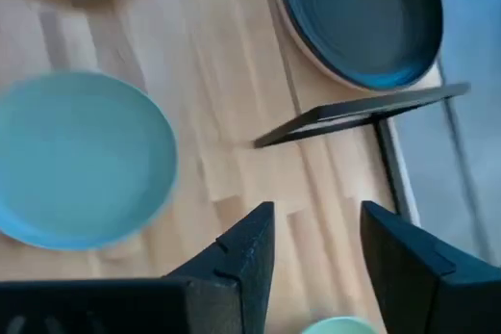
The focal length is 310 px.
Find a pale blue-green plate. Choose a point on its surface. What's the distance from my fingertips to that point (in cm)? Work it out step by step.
Where the fingertips would meet: at (321, 214), depth ≈ 10.9 cm
Pale blue-green plate: at (78, 154), depth ≈ 33.4 cm
Forward = object depth − fingertip depth = 33.4 − 10.9 = 22.5 cm
Right of the fingertips ≈ -24.1 cm
Down from the fingertips ≈ -2.5 cm
Total distance = √(forward² + right² + down²) = √(22.5² + (-24.1)² + (-2.5)²) = 33.1 cm
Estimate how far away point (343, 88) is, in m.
0.30
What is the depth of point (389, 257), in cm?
8.2
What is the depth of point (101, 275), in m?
0.33
